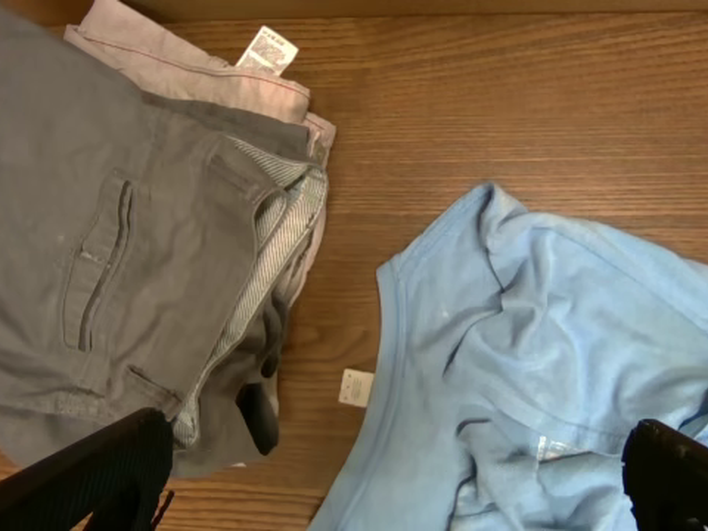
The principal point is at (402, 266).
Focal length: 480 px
**Question:** How far and in which direction is the white tag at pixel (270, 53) from the gripper's fingertips? Give it as x, y, z in mm using camera axes x right, y down, z forward.
**Answer:** (-107, -210, 299)

